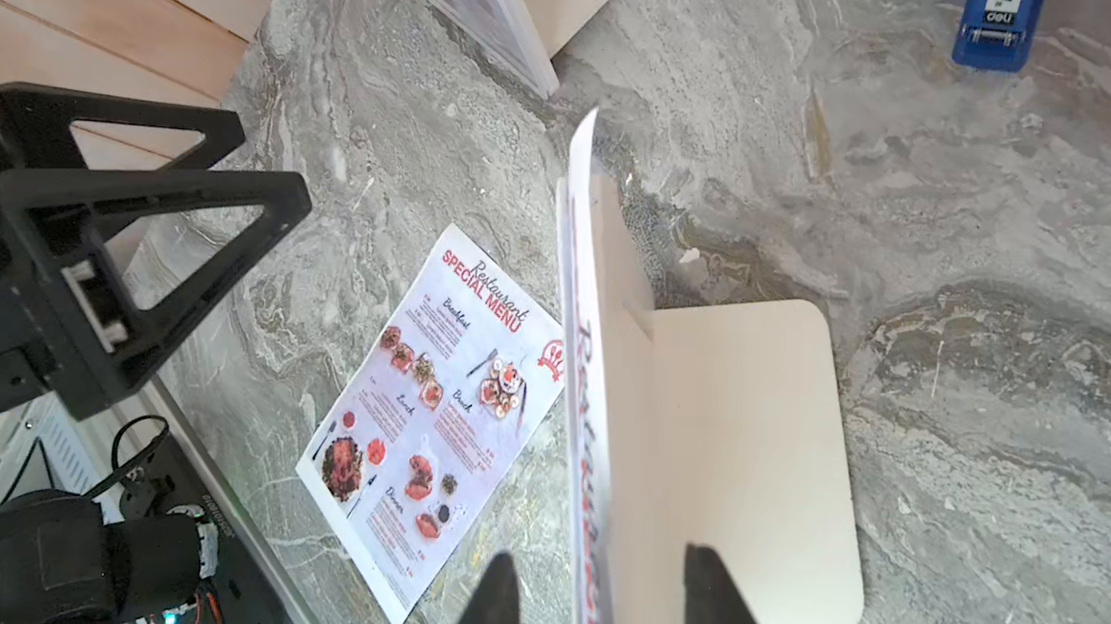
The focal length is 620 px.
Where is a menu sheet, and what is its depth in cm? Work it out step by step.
Pixel: (418, 440)
Opposite edges: (343, 545), (519, 287)
Size in the image = sqrt((519 - 343)**2 + (545 - 287)**2) = 312 px
True size ~ 20.7 cm
Distance = focal length * true size / size in the image = 620 * 20.7 / 312 = 41.1 cm
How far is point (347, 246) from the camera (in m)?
0.484
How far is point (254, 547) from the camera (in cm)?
46.0
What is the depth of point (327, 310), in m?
0.480
